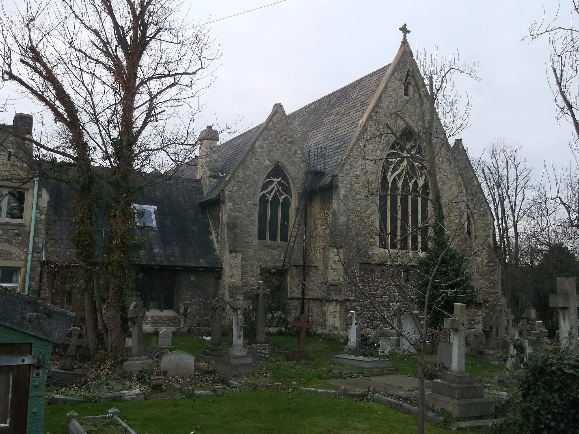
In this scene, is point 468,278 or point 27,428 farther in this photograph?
point 468,278

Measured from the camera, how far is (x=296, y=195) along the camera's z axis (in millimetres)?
21719

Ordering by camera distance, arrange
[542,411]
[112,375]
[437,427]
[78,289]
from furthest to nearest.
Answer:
[78,289] > [112,375] > [437,427] > [542,411]

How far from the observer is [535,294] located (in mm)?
30578

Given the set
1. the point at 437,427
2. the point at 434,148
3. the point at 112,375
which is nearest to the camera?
the point at 437,427

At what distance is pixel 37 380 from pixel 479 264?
21.4 meters

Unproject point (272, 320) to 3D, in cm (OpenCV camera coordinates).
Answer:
(-65, 407, 2048)

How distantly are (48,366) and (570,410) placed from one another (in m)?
6.85

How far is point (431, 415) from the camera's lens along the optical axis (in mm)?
9375

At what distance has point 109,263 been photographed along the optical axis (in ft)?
45.7

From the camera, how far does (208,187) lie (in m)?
23.0

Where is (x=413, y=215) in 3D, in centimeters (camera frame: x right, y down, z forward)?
(531, -7, 2233)

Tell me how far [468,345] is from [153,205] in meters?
13.6

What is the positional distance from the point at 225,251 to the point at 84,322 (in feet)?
20.7

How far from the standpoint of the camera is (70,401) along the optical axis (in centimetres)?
967

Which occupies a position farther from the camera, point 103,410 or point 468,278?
point 468,278

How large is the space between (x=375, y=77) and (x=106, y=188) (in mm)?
12617

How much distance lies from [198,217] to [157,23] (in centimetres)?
905

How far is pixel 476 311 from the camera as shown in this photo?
22.7 metres

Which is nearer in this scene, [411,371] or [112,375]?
[112,375]

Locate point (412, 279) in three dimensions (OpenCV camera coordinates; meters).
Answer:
(4.91, 2.48, 20.78)

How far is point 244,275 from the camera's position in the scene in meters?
20.2

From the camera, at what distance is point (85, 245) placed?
13953 millimetres
